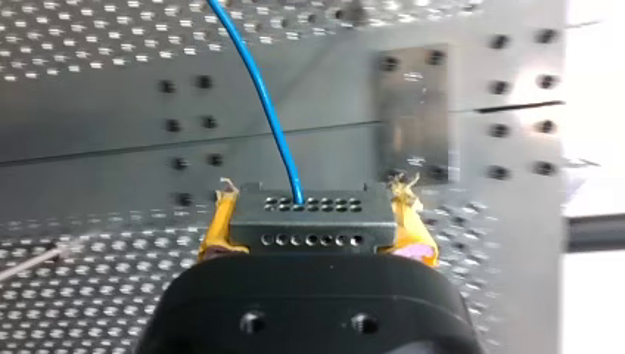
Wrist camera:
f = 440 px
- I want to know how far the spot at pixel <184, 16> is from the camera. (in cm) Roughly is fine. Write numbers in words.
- thirty-six centimetres
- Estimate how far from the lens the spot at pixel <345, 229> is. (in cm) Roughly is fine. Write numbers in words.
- eleven centimetres
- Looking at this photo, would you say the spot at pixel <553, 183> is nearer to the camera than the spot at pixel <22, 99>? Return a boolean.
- true
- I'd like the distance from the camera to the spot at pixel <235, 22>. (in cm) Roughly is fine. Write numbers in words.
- thirty-five centimetres
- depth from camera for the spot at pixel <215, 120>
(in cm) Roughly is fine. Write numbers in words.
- thirty-seven centimetres
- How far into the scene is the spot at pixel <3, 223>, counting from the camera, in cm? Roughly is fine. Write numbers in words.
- forty centimetres
